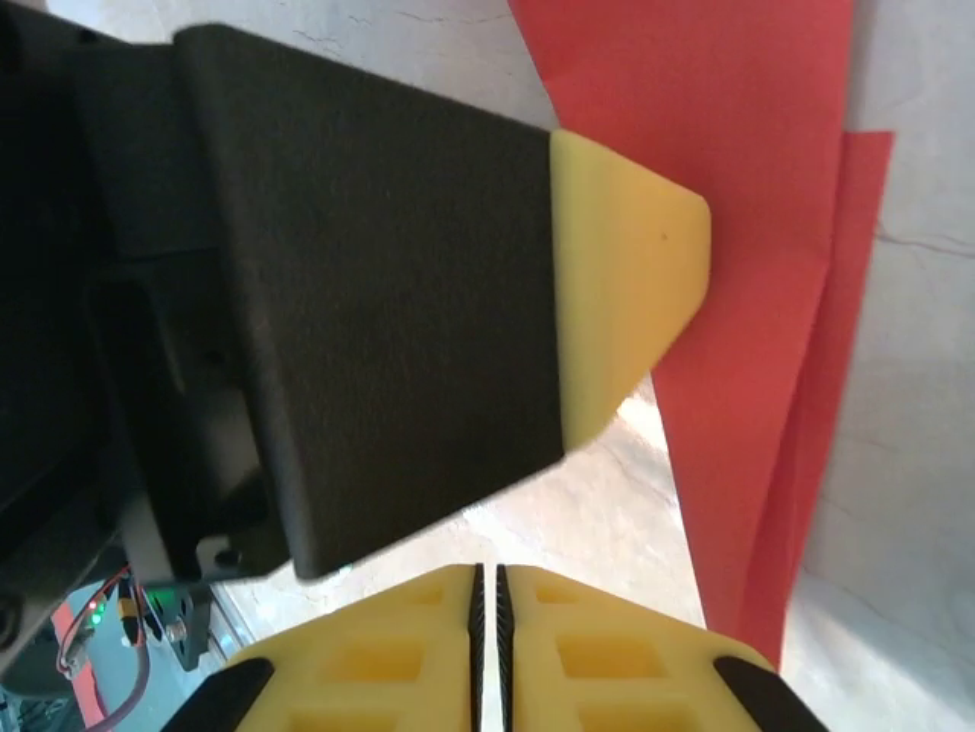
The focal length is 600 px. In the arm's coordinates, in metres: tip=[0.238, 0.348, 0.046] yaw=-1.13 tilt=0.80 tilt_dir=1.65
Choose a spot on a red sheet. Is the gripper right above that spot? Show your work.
Red sheet: pixel (719, 92)
Spot straight below the gripper: (615, 518)
Error right in the picture ≈ 0.018 m
Error up in the picture ≈ 0.075 m
Picture right, in the arm's axes = (cos(yaw), sin(yaw)) = (cos(-1.13), sin(-1.13)) = (0.427, -0.904)
Picture up, in the arm's axes = (-sin(yaw), cos(yaw)) = (0.904, 0.427)
Move = error right * picture right + error up * picture up = 0.018 * (0.427, -0.904) + 0.075 * (0.904, 0.427) = (0.075, 0.016) m
New position = tip + move = (0.238, 0.348) + (0.075, 0.016) = (0.313, 0.364) m
Distance to move = sqrt(0.075^2 + 0.016^2) = 0.077 m
Lined up (within 0.02 m)? 0.077 >= 0.02, so no
